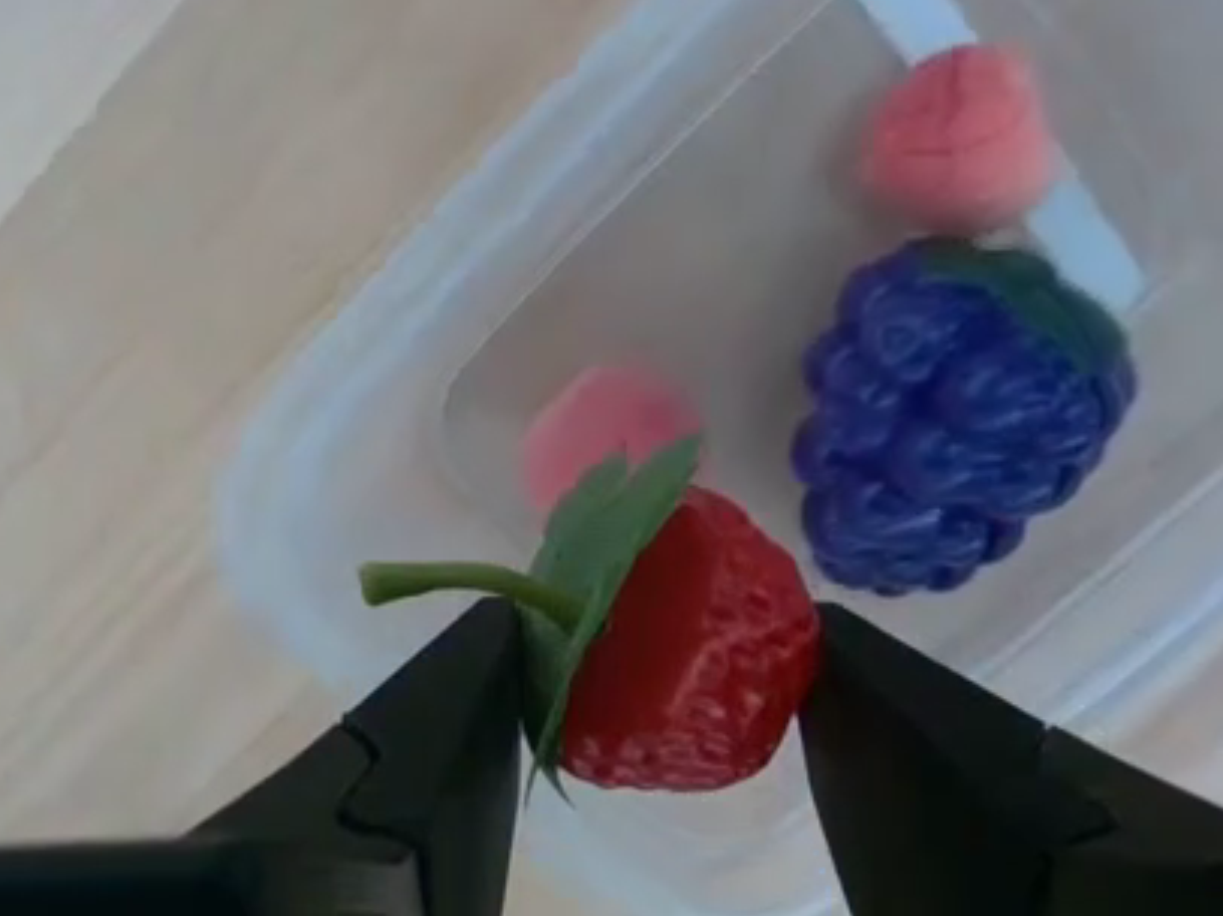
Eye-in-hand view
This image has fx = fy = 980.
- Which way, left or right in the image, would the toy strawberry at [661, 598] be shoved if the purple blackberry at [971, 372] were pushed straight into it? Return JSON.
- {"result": "left"}
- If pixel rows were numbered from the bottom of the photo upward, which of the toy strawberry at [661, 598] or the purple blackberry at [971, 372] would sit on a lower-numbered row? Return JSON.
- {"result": "the toy strawberry"}
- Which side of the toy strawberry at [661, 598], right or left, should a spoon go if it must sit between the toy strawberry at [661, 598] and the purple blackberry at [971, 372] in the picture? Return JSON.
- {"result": "right"}
